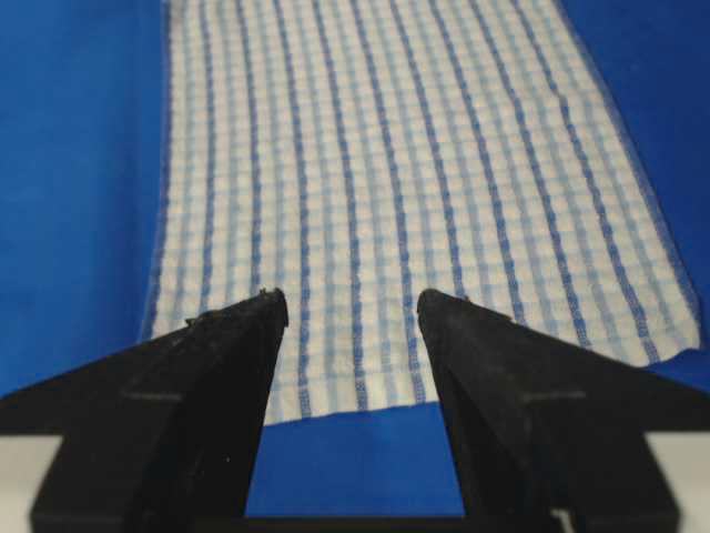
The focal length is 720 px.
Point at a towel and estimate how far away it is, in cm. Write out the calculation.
Location: (368, 152)
Opposite edges: (160, 212), (659, 212)
Size in the image = 659 - 160 = 499 px
Actual size ~ 27.6 cm
Depth = focal length * actual size / size in the image = 720 * 27.6 / 499 = 39.8 cm
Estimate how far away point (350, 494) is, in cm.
31.1
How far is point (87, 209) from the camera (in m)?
0.423
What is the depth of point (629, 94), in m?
0.436
